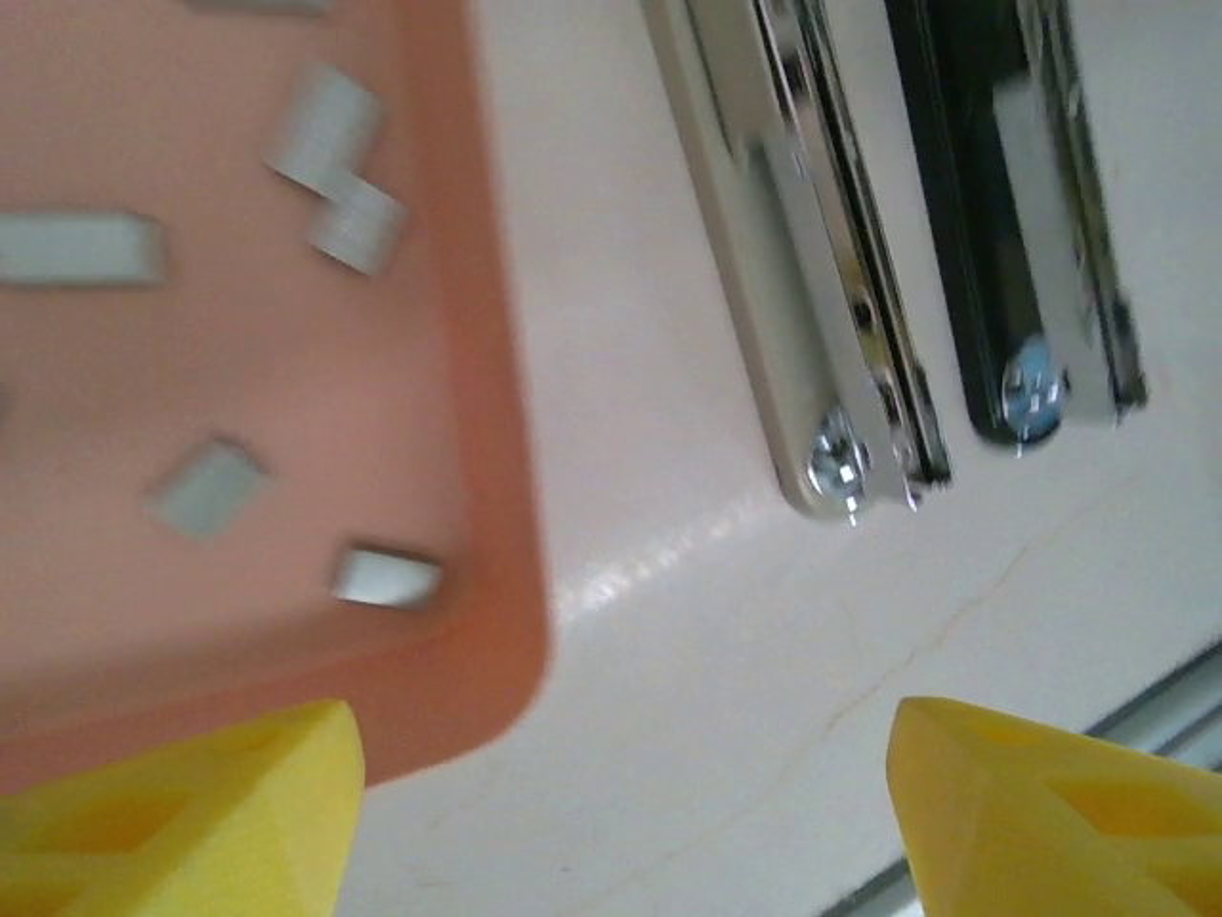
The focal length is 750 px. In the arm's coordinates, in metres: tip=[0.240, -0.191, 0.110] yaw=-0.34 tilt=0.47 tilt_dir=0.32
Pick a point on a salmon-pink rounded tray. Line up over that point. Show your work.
Salmon-pink rounded tray: pixel (371, 392)
Going straight down, the gripper lands at: (478, 549)
Gap right in the picture ≈ -0.022 m
Gap up in the picture ≈ 0.037 m
Picture right, in the arm's axes = (cos(yaw), sin(yaw)) = (cos(-0.34), sin(-0.34)) = (0.943, -0.333)
Picture up, in the arm's axes = (-sin(yaw), cos(yaw)) = (0.333, 0.943)
Move = gap right × picture right + gap up × picture up = -0.022 × (0.943, -0.333) + 0.037 × (0.333, 0.943) = (-0.008, 0.042) m
New position = tip + move = (0.240, -0.191) + (-0.008, 0.042) = (0.232, -0.149) m
Distance to move = √((-0.008)² + 0.042²) = 0.043 m
Lined up before the move (within 0.02 m)? 0.043 ≥ 0.02, so no
